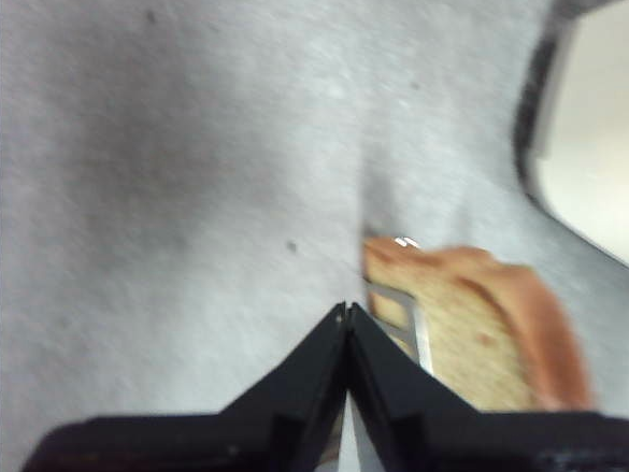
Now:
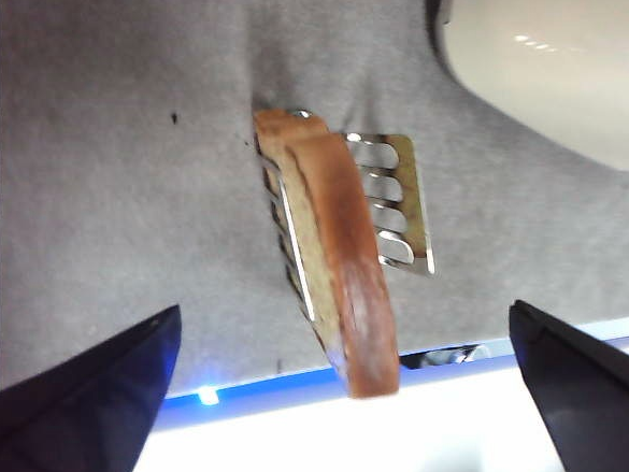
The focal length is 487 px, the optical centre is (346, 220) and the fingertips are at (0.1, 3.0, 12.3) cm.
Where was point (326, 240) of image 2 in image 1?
[545, 381]
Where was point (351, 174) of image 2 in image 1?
[557, 311]
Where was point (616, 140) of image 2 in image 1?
out of view
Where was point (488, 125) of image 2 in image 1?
[571, 253]
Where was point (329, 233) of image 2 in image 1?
[549, 374]
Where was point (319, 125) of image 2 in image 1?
[485, 256]
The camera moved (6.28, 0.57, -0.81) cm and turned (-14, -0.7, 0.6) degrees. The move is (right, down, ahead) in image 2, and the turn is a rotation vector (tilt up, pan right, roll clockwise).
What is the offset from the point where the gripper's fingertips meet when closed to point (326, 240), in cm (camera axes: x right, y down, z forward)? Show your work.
Same point in image 1: (545, 381)
Lens distortion: small
Corrected for the turn = (545, 381) rotated by (14, 0.7, -0.6) degrees = (543, 255)
Shift in x = 543 - 326 = 217 px
Pixels from centre = 543 - 346 = 197 px
Depth = (focal length * move right - pixels from centre * move ahead) / shift = (487 * 6.28 - 197 * (-0.81)) / 217 = (3058.36 - (-159.57)) / 217 = 3217.93 / 217 = 14.8 cm
Right of the camera = (x - centre x) * depth / focal length = (326 - 346) * 14.8 / 487 = -0.6 cm
Down from the camera = (y - centre y) * depth / focal length = (240 - 220) * 14.8 / 487 = 0.6 cm
Offset = (right, down, depth) - fingertips = (-0.6, 0.6, 14.8) - (0.1, 3.0, 12.3) = (-0.7, -2.4, 2.5) cm
Between the fingers? no
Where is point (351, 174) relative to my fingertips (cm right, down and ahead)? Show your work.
Same point in image 1: (557, 311)
Lens distortion: small
Corrected for the turn = (557, 311) rotated by (14, 0.7, -0.6) degrees = (561, 189)
Shift in x = 561 - 351 = 210 px
Pixels from centre = 561 - 346 = 215 px
Depth = (focal length * move right - pixels from centre * move ahead) / shift = (487 * 6.28 - 215 * (-0.81)) / 210 = (3058.36 - (-174.15)) / 210 = 3232.51 / 210 = 15.4 cm
Right of the camera = (x - centre x) * depth / focal length = (351 - 346) * 15.4 / 487 = 0.2 cm
Down from the camera = (y - centre y) * depth / focal length = (174 - 220) * 15.4 / 487 = -1.5 cm
Offset = (right, down, depth) - fingertips = (0.2, -1.5, 15.4) - (0.1, 3.0, 12.3) = (0.1, -4.5, 3.1) cm
Between the fingers? no
